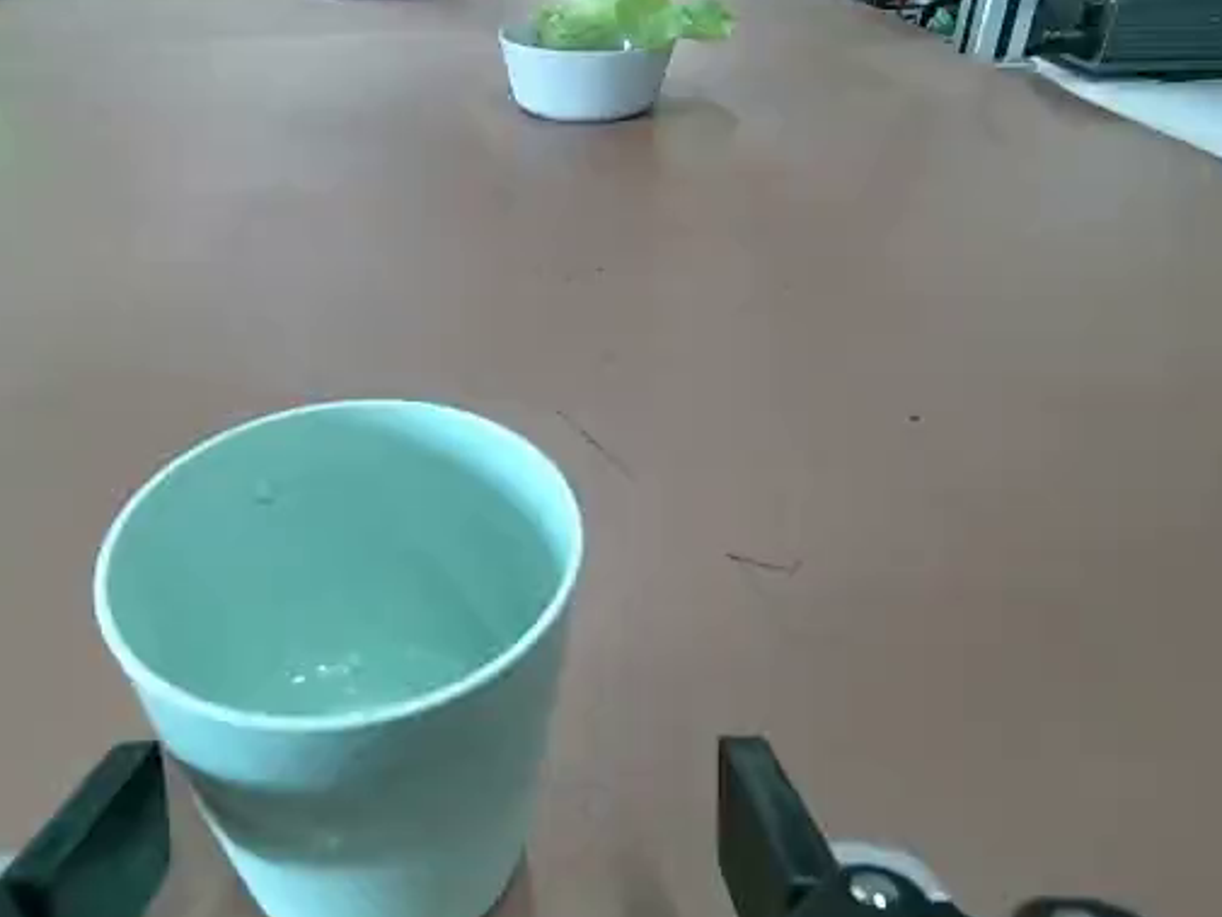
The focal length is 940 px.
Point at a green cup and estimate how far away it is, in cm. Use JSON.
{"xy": [344, 652], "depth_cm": 20.6}
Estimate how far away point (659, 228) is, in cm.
46.3
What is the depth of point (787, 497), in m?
0.286
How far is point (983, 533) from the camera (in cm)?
27.0
